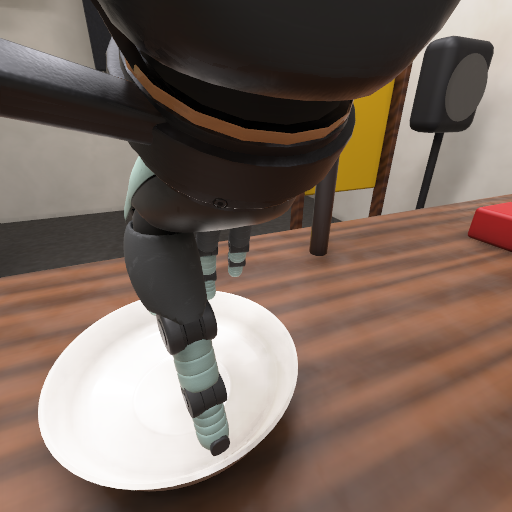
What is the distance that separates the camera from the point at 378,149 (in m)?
1.147

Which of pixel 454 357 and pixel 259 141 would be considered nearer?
pixel 259 141

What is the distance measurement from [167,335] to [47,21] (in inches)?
126.82

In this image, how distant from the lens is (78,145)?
265.7 cm

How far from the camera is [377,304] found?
0.364 metres

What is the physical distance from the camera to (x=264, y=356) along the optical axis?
0.260 metres

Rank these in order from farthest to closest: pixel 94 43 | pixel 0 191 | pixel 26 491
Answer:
1. pixel 0 191
2. pixel 94 43
3. pixel 26 491

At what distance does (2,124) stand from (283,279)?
308.2 centimetres

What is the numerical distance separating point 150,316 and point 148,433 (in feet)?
0.359

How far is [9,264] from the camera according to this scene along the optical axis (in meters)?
1.957

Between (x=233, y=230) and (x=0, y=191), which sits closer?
(x=233, y=230)

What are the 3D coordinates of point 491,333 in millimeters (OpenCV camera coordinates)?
(254, 84, 318)

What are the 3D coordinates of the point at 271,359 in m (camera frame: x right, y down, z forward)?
(0.013, 0.089, 0.253)

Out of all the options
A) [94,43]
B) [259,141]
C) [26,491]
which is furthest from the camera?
[94,43]

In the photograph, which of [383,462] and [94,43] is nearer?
[383,462]

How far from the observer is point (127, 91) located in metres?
0.058

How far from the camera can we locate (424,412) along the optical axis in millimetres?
233

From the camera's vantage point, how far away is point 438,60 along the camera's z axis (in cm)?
123.3

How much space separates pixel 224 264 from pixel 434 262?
33.2 centimetres

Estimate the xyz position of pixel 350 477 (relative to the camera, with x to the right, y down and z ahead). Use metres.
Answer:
(0.061, 0.144, 0.191)

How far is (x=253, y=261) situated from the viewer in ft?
1.522

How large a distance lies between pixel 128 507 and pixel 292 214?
3.295 feet

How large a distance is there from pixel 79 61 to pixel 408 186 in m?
2.790
